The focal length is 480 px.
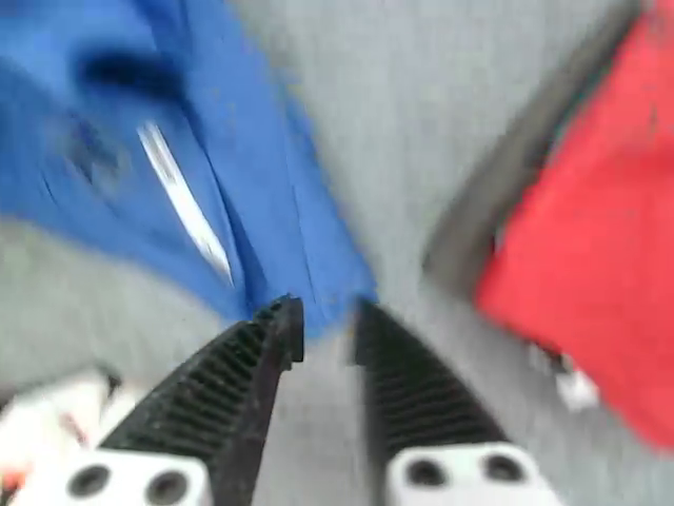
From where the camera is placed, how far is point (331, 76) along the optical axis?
221mm

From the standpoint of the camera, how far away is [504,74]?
0.750 ft

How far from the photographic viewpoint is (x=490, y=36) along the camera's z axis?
0.731ft

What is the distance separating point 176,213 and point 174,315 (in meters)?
0.06

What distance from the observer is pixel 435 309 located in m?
0.26

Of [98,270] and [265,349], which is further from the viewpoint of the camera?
[98,270]

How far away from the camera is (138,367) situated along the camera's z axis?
0.834ft

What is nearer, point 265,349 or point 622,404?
point 265,349

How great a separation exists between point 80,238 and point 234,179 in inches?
3.15

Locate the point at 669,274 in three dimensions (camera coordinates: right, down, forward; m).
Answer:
(0.143, 0.011, 0.203)

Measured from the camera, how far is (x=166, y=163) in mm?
223

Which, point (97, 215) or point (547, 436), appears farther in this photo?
point (547, 436)

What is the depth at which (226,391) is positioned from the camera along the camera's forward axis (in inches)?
3.80

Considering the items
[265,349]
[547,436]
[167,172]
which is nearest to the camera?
[265,349]

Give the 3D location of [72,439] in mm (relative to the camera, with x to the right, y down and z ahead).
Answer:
(-135, 99, 249)

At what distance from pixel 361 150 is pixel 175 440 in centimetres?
17.4

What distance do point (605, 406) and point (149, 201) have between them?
0.949 feet

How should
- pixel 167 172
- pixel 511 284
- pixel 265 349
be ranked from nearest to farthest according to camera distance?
1. pixel 265 349
2. pixel 511 284
3. pixel 167 172

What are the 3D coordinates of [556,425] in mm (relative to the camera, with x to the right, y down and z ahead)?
(138, 109, 294)

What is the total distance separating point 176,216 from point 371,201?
0.10 metres

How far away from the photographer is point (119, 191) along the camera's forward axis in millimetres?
226

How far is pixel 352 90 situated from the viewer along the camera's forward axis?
22.4 cm

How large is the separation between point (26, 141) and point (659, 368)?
0.30 m
